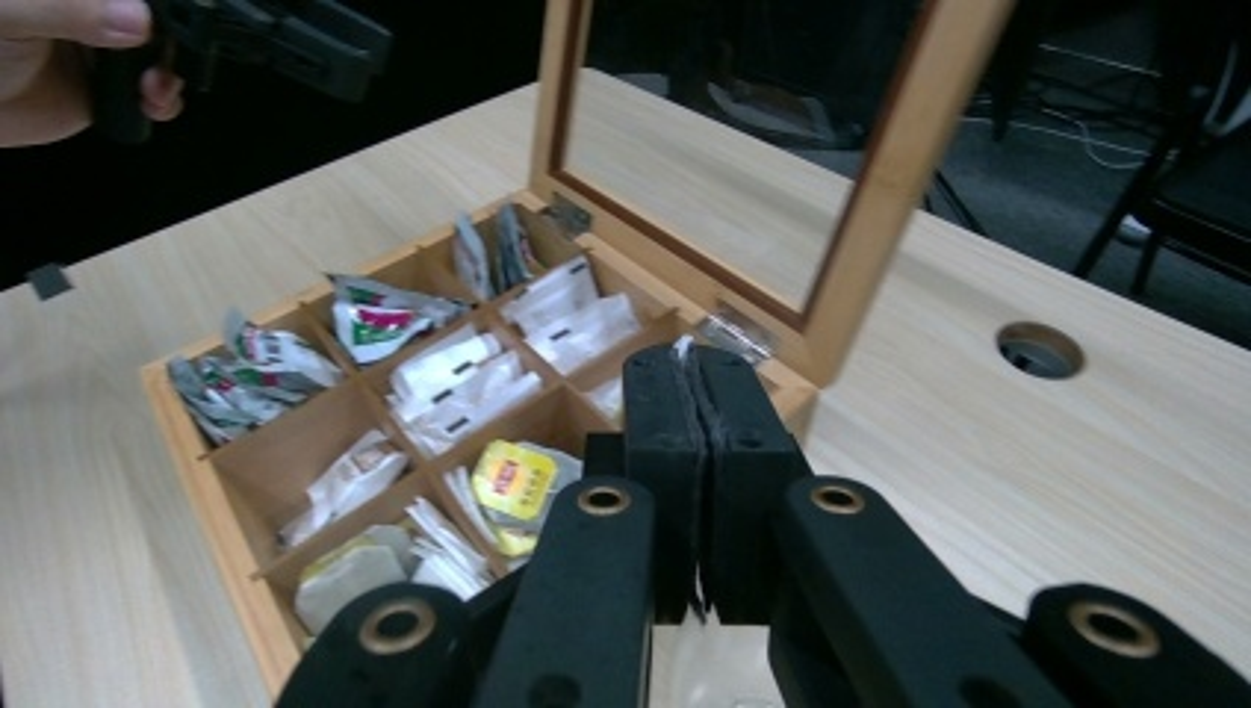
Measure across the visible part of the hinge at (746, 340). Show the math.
True size ≈ 3.8 cm
Opposite edges: (705, 315), (770, 355)
Apparent size = √((770 - 705)² + (355 - 315)²) = 76 px
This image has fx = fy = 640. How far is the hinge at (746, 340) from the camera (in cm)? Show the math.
Distance = focal length · true size / apparent size = 640 · 3.8 / 76 = 32.0 cm
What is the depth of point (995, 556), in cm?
29.9
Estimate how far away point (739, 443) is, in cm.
7.8
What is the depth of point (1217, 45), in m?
1.616
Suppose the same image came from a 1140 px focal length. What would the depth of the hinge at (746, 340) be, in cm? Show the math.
Distance = focal length · true size / apparent size = 1140 · 3.8 / 76 = 57.0 cm
